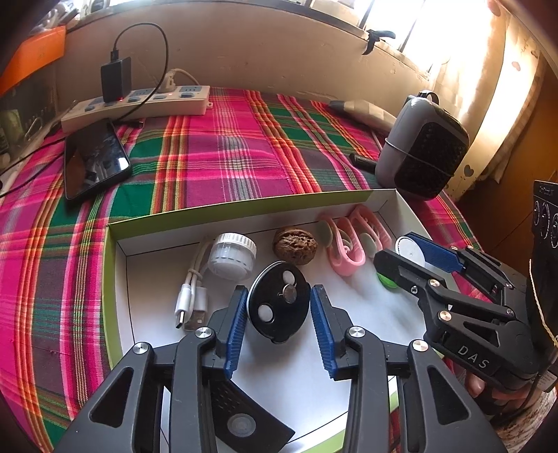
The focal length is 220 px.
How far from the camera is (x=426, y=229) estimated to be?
0.762 feet

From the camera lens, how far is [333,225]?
6.28 inches

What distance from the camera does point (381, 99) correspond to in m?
0.45

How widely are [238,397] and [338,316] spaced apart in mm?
60

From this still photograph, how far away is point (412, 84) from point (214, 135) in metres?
0.58

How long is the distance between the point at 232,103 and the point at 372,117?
0.882 feet

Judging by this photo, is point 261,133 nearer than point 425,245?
No

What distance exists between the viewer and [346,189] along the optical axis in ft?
0.75

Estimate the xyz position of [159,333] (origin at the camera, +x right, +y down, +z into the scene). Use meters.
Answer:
(-0.069, 0.056, 0.101)

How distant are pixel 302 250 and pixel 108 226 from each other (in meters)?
0.12

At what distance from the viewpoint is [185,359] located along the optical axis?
2.41 inches

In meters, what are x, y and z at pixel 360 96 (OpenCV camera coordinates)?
(0.209, -0.360, 0.437)

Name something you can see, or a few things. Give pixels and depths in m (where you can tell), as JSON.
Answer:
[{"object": "black disc", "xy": [279, 301], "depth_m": 0.114}, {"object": "grey heater", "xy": [424, 153], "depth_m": 0.195}, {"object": "walnut", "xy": [295, 246], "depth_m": 0.134}, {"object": "charger", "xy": [140, 105], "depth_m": 0.206}, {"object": "white cap", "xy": [236, 240], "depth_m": 0.119}, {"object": "phone", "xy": [94, 160]}]

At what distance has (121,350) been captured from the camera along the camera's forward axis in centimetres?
7.2

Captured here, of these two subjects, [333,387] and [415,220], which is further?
[415,220]

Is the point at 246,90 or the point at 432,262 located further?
the point at 246,90

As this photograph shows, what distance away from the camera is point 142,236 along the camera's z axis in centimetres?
11.4

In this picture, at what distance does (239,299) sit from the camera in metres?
0.10
